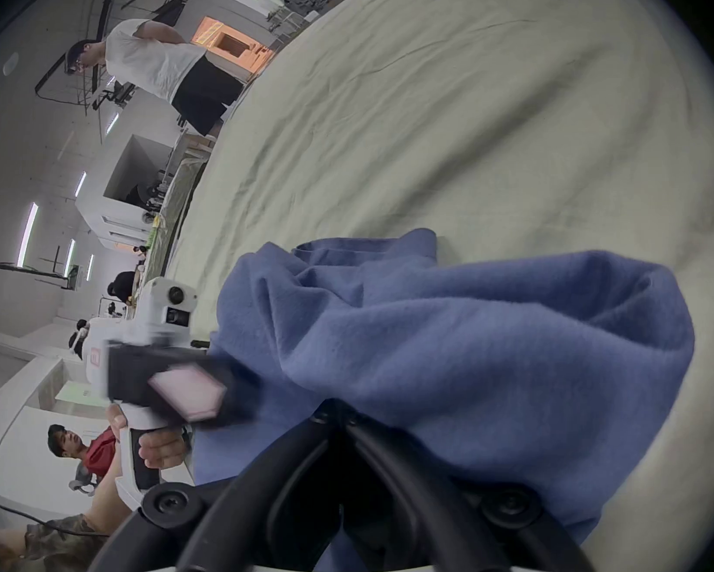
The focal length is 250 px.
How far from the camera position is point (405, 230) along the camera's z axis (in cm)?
11.4

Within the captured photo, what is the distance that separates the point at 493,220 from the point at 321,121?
0.627ft

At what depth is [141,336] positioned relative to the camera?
13.1cm

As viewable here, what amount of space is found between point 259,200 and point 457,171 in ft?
0.684

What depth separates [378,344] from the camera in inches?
2.92

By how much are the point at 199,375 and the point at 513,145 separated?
0.626ft

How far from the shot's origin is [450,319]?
67 millimetres

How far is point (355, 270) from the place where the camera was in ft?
0.358

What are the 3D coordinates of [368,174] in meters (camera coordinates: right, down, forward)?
(0.007, -0.067, 0.139)

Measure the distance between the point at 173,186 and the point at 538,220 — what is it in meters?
1.904

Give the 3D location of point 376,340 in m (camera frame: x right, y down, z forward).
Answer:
(0.006, 0.017, 0.074)

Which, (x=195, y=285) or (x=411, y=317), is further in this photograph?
(x=195, y=285)

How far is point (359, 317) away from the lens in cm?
7.8

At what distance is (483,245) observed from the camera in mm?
88

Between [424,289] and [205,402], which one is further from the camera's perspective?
[205,402]

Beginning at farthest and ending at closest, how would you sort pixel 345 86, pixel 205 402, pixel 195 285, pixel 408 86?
pixel 195 285
pixel 345 86
pixel 408 86
pixel 205 402

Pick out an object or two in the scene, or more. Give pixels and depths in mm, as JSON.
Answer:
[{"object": "blue short-sleeved shirt", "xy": [443, 339], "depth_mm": 65}]

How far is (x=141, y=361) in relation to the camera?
103 millimetres
